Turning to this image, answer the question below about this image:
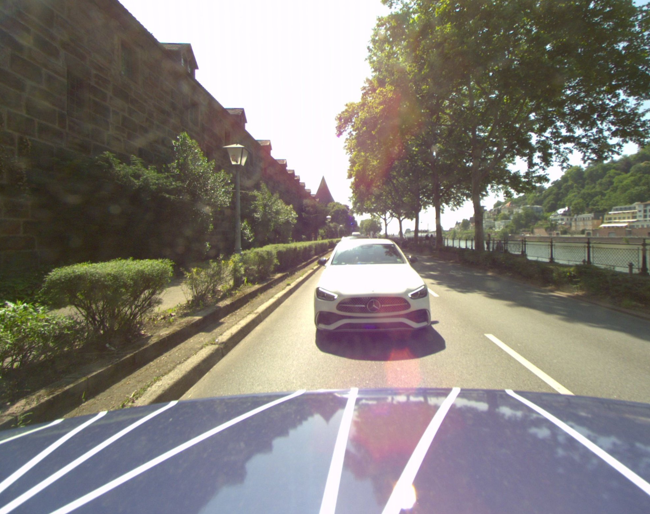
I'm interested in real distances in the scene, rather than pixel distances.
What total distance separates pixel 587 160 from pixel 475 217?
24.4 feet

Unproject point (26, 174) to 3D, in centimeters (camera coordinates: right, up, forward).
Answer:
(-700, 199, 783)

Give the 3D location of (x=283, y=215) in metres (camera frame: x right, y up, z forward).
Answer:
(-2.76, 2.96, 21.44)

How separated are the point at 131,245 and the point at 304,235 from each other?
110 feet

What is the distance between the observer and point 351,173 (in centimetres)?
4064

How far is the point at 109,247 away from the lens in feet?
28.7

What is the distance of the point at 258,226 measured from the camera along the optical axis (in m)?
20.6

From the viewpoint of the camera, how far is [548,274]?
8.67 m

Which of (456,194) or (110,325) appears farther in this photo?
(456,194)

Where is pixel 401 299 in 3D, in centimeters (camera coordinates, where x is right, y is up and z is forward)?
(113, -60, 427)

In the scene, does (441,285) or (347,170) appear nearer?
(441,285)

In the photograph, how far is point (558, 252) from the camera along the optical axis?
45.9ft

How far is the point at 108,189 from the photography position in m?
9.04

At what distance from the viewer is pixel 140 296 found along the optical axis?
3.66 metres

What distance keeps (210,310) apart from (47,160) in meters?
6.45

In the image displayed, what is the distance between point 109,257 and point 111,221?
100 centimetres

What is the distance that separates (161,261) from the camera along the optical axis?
34.7ft

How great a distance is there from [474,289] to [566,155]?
16747 millimetres

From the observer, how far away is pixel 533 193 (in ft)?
85.7

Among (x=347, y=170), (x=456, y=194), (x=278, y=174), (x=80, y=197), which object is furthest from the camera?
(x=347, y=170)

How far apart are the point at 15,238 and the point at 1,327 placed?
6.44m

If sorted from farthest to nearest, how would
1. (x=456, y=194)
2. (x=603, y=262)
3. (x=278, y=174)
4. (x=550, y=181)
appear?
1. (x=456, y=194)
2. (x=278, y=174)
3. (x=550, y=181)
4. (x=603, y=262)
